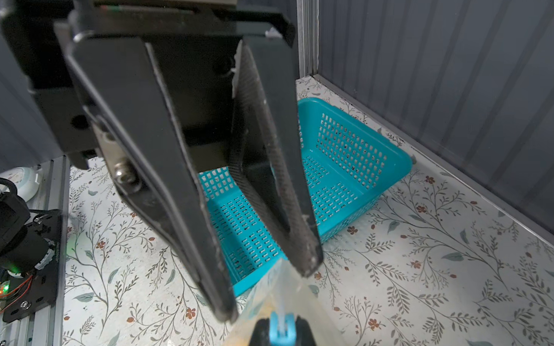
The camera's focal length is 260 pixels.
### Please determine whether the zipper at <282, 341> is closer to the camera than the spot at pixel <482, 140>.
Yes.

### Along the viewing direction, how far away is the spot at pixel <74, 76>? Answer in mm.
75 mm.

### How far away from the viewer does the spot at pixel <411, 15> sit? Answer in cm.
50.9 cm.

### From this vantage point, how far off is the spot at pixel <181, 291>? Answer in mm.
398 mm.

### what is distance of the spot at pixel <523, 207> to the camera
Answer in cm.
44.0 cm.

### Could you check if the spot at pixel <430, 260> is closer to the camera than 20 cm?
No.

